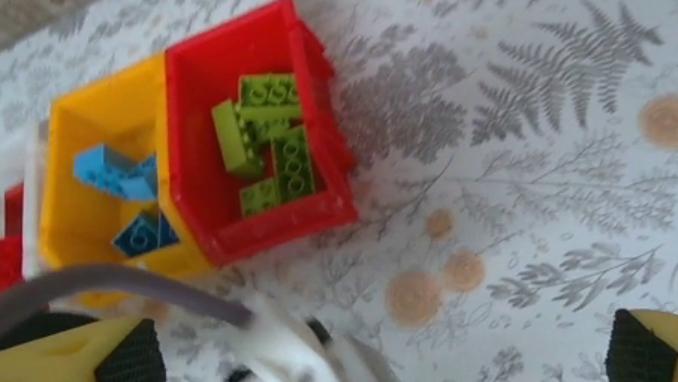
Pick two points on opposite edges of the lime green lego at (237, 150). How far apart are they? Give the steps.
Physical size ≈ 6.9 cm
Edge pixels: (215, 107), (252, 179)
Size in pixels = √((252 - 215)² + (179 - 107)²) = 81 px
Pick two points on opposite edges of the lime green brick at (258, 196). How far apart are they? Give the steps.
Physical size ≈ 3.1 cm
Edge pixels: (242, 201), (278, 191)
Size in pixels = √((278 - 242)² + (201 - 191)²) = 37 px
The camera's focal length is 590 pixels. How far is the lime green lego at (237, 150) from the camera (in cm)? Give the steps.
Distance = focal length × physical size / size in pixels = 590 × 6.9 / 81 = 50.3 cm
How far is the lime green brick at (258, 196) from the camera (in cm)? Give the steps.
Distance = focal length × physical size / size in pixels = 590 × 3.1 / 37 = 49.4 cm
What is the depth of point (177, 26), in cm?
61.3
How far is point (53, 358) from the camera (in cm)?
7.5
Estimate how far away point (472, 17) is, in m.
0.49
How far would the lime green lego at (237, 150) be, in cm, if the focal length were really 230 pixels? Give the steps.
Distance = focal length × physical size / size in pixels = 230 × 6.9 / 81 = 19.6 cm
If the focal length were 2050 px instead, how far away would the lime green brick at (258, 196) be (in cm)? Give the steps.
Distance = focal length × physical size / size in pixels = 2050 × 3.1 / 37 = 171.8 cm
